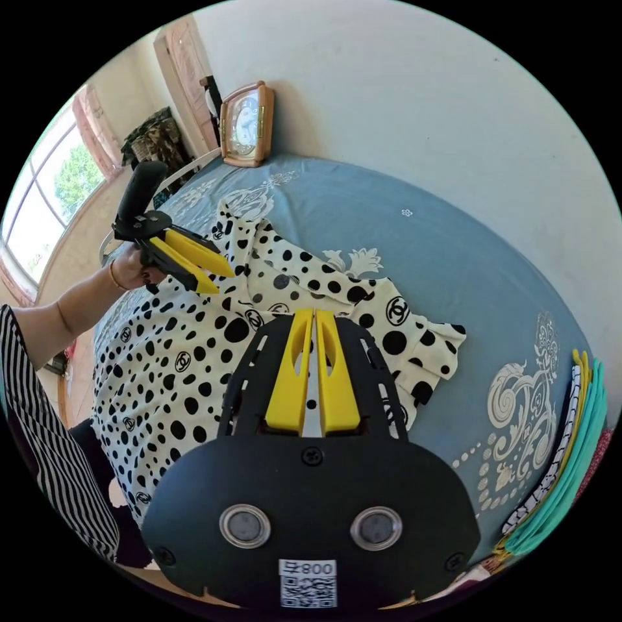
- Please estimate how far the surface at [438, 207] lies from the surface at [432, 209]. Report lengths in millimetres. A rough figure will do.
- 27 millimetres.
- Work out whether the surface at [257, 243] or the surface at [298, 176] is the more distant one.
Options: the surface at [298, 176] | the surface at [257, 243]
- the surface at [298, 176]
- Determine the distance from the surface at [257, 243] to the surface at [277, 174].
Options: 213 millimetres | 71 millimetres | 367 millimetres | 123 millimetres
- 367 millimetres
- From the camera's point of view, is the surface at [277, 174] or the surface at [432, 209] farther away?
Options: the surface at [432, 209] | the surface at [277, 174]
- the surface at [277, 174]
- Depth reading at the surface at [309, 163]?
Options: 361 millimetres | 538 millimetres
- 538 millimetres
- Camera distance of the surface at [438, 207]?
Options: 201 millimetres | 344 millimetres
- 344 millimetres
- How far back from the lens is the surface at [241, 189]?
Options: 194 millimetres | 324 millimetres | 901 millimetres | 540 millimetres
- 540 millimetres
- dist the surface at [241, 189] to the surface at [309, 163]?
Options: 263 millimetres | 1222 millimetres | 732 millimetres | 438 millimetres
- 263 millimetres
